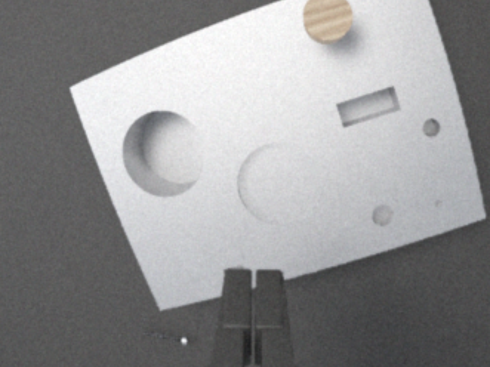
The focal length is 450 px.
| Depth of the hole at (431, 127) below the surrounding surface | 0.6 in |
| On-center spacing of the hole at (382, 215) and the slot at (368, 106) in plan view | 2.2 in |
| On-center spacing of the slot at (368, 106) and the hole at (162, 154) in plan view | 4.2 in |
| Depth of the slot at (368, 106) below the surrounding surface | 0.8 in |
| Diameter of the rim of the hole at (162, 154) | 1.8 in |
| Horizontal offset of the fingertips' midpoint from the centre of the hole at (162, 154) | 2.6 in |
